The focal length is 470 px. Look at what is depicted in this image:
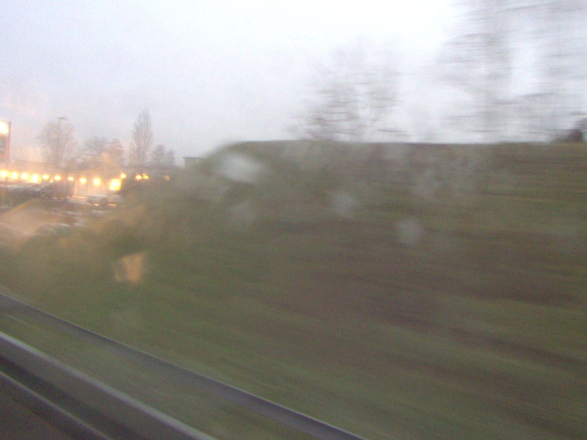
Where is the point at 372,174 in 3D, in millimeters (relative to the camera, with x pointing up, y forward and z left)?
(823, 8665, -1481)

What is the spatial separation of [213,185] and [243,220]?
2.27 meters

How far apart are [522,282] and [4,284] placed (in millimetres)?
9358

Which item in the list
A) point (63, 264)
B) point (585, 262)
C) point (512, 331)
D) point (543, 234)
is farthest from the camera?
point (63, 264)

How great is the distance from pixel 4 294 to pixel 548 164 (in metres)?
9.80

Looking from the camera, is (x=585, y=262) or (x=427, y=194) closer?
(x=585, y=262)

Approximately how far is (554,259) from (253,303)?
3978 millimetres

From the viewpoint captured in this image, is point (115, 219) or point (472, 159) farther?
point (115, 219)

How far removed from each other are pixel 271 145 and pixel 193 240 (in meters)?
4.34

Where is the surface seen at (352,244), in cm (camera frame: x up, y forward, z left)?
(-35, 699, -89)

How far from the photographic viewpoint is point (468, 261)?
5855mm

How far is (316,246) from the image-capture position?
7.27 meters

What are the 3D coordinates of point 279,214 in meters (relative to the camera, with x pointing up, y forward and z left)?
(0.10, 8.59, 0.24)

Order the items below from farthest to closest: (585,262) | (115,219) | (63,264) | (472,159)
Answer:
(115,219) > (63,264) > (472,159) > (585,262)

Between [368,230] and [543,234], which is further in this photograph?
[368,230]

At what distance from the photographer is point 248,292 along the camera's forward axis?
22.6 ft

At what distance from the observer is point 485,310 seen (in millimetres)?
5106

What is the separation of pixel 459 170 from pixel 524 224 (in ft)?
6.51

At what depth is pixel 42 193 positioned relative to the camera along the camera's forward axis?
54467 millimetres

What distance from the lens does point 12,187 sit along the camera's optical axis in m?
58.0

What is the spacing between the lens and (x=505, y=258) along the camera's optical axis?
5647 mm

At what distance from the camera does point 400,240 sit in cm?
663

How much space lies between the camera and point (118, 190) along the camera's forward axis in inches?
1561
